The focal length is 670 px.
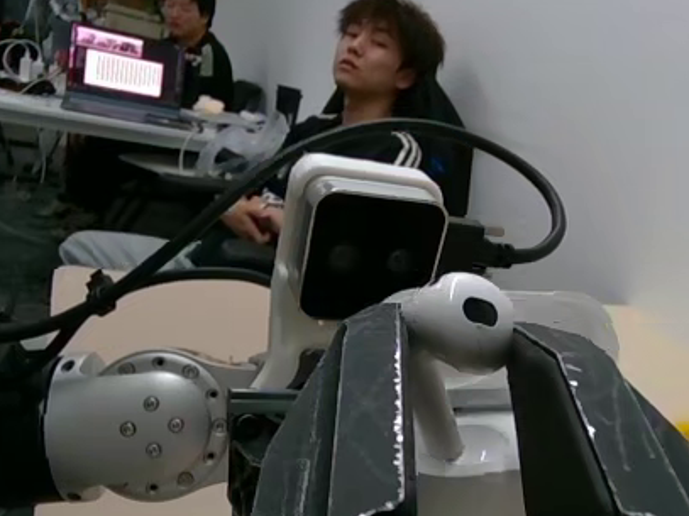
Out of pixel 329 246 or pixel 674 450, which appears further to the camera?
pixel 329 246

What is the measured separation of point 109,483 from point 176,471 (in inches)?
1.03

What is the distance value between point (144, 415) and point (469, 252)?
13.2 centimetres

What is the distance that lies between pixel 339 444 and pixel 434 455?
54 millimetres

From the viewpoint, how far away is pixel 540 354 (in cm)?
8.0

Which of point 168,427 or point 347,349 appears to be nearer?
point 347,349

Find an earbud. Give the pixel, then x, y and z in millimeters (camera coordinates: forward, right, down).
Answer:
(457,320), at (93, 16, 9)

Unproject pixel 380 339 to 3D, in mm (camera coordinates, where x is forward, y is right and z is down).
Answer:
(83, 5, 10)

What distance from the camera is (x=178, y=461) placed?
0.253m

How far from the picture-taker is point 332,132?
262 mm

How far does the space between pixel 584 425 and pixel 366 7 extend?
136.2cm

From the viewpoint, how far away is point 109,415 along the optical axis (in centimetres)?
25.0

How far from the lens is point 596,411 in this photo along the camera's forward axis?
6.7 centimetres

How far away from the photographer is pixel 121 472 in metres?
0.254

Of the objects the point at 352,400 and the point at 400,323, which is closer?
the point at 352,400

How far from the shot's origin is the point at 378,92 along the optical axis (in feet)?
4.493

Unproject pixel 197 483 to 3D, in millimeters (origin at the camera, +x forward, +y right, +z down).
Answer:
(260, -56, 87)

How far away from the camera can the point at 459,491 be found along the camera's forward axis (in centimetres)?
11.3
